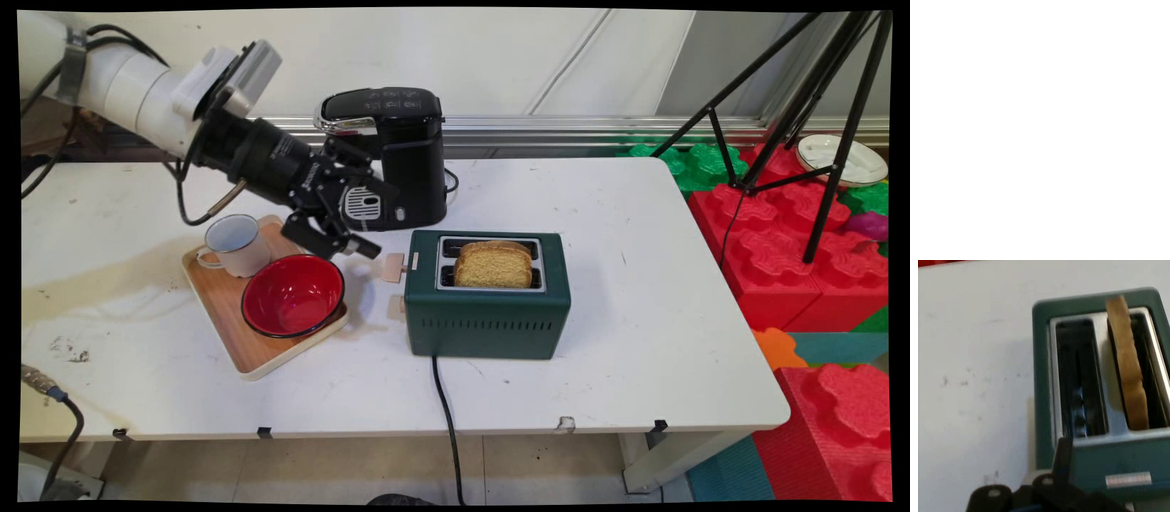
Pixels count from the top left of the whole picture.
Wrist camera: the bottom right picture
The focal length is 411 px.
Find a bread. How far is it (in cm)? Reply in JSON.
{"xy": [1127, 367], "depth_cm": 28.8}
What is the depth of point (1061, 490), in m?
0.124
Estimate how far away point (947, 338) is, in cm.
61.4
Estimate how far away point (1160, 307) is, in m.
0.390
